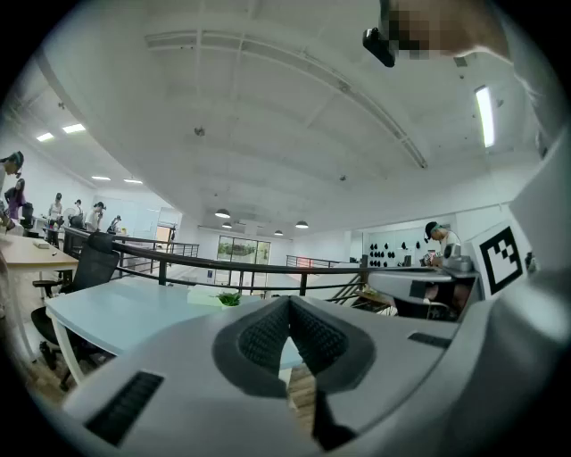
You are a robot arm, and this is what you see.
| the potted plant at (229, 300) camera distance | 0.633 meters |
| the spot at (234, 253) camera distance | 7.776 meters |
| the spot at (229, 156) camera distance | 3.501 meters |
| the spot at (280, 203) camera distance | 6.190 meters |
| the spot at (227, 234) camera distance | 7.836 meters |
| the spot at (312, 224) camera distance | 6.570 meters |
